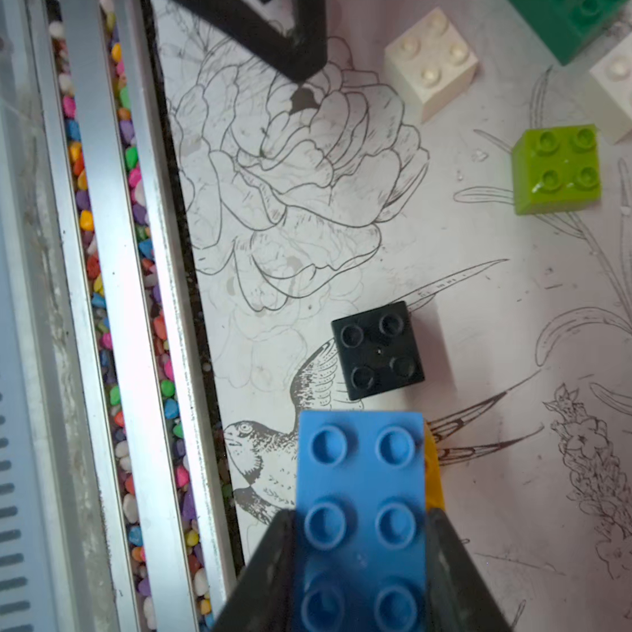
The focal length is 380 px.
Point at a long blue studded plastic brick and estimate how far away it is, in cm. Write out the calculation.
Position in the image: (358, 589)
Opposite edges: (297, 535), (423, 535)
Size in pixels = 423 - 297 = 126 px
True size ≈ 2.9 cm
Distance = focal length * true size / size in pixels = 380 * 2.9 / 126 = 8.7 cm
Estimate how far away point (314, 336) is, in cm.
19.4
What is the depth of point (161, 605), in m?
0.192
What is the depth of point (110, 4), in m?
0.209
